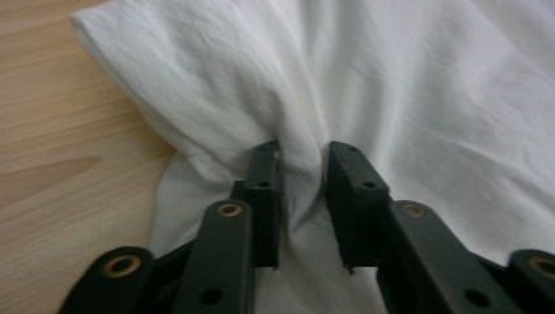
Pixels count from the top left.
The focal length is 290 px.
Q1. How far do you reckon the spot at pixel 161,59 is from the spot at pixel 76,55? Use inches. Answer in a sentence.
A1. The actual distance between the spot at pixel 161,59 and the spot at pixel 76,55 is close to 2.8 in.

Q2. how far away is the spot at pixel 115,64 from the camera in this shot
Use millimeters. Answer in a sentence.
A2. The spot at pixel 115,64 has a depth from the camera of 90 mm.

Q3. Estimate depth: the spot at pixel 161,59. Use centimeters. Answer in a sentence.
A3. The spot at pixel 161,59 is at a depth of 9.5 cm.

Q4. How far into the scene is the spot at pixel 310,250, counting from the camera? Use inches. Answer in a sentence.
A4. In camera coordinates, the spot at pixel 310,250 has a depth of 3.7 in.

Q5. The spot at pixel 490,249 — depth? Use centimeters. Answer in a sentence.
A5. From the viewpoint of this photo, the spot at pixel 490,249 is 11.3 cm away.

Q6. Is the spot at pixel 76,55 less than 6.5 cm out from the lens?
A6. no

